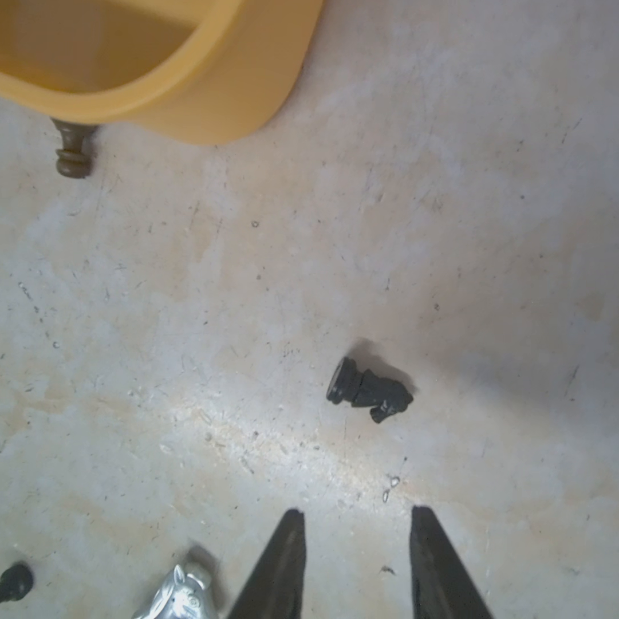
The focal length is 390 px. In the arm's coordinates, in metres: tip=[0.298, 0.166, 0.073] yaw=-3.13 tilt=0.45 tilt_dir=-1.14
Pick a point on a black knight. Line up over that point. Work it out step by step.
Black knight: pixel (369, 387)
Spot straight below the gripper: (390, 418)
Offset right in the image ≈ -0.008 m
Offset up in the image ≈ 0.014 m
Image right, in the arm's axes = (cos(yaw), sin(yaw)) = (cos(-3.13), sin(-3.13)) = (-1.000, -0.012)
Image up, in the arm's axes = (-sin(yaw), cos(yaw)) = (0.012, -1.000)
Move = offset right × image right + offset up × image up = -0.008 × (-1.000, -0.012) + 0.014 × (0.012, -1.000) = (0.008, -0.014) m
Target = tip + move = (0.298, 0.166) + (0.008, -0.014) = (0.306, 0.152) m
Length of the move = √(0.008² + (-0.014)²) = 0.016 m
Lined up before the move (within 0.02 m)? 0.016 < 0.02, so yes
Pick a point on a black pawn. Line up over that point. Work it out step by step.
Black pawn: pixel (2, 588)
Spot straight below the gripper: (390, 418)
Offset right in the image ≈ -0.187 m
Offset up in the image ≈ -0.090 m
Image right, in the arm's axes = (cos(yaw), sin(yaw)) = (cos(-3.13), sin(-3.13)) = (-1.000, -0.012)
Image up, in the arm's axes = (-sin(yaw), cos(yaw)) = (0.012, -1.000)
Move = offset right × image right + offset up × image up = -0.187 × (-1.000, -0.012) + (-0.090) × (0.012, -1.000) = (0.186, 0.092) m
Target = tip + move = (0.298, 0.166) + (0.186, 0.092) = (0.484, 0.258) m
Length of the move = √(0.186² + 0.092²) = 0.208 m
Lined up before the move (within 0.02 m)? 0.208 ≥ 0.02, so no
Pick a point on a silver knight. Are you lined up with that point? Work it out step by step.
Silver knight: pixel (177, 595)
Spot straight below the gripper: (390, 418)
Offset right in the image ≈ -0.091 m
Offset up in the image ≈ -0.076 m
Image right, in the arm's axes = (cos(yaw), sin(yaw)) = (cos(-3.13), sin(-3.13)) = (-1.000, -0.012)
Image up, in the arm's axes = (-sin(yaw), cos(yaw)) = (0.012, -1.000)
Move = offset right × image right + offset up × image up = -0.091 × (-1.000, -0.012) + (-0.076) × (0.012, -1.000) = (0.090, 0.077) m
Target = tip + move = (0.298, 0.166) + (0.090, 0.077) = (0.388, 0.243) m
Length of the move = √(0.090² + 0.077²) = 0.118 m
Lined up (within 0.02 m)? 0.118 ≥ 0.02, so no
